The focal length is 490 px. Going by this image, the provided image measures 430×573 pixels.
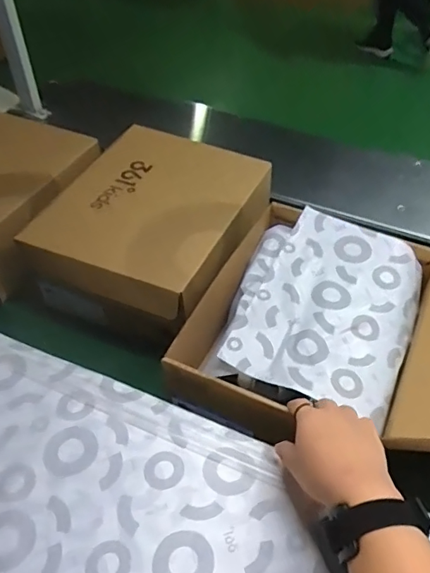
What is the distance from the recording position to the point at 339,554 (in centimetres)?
30.7

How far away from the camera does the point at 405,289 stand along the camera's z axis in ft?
1.94

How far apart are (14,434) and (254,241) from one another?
370 millimetres

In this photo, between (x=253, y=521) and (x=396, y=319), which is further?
(x=396, y=319)

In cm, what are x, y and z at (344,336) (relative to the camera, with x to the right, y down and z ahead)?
(14.7, 5.7, 54.2)

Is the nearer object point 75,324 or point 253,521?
point 253,521

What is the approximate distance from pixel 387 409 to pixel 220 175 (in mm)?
376

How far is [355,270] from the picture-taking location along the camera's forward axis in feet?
1.96

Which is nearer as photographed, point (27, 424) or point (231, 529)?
point (231, 529)

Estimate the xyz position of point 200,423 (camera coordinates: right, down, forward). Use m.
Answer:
(-0.013, 0.133, 0.462)

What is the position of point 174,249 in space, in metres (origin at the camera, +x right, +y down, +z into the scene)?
(-0.049, -0.046, 0.619)

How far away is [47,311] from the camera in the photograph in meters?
0.66

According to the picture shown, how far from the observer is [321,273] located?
596mm

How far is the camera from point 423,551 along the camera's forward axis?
28.4 centimetres

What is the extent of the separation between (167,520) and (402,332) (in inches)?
13.47

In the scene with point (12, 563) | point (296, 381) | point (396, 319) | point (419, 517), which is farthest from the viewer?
point (396, 319)

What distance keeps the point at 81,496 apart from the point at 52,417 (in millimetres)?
80

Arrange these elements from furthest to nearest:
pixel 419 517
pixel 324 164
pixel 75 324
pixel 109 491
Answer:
1. pixel 324 164
2. pixel 75 324
3. pixel 109 491
4. pixel 419 517

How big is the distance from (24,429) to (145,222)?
0.31 meters

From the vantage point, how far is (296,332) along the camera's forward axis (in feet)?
1.79

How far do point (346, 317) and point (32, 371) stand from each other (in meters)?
0.34

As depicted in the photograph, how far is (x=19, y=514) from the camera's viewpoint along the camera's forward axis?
389 mm

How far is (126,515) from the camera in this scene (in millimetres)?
394
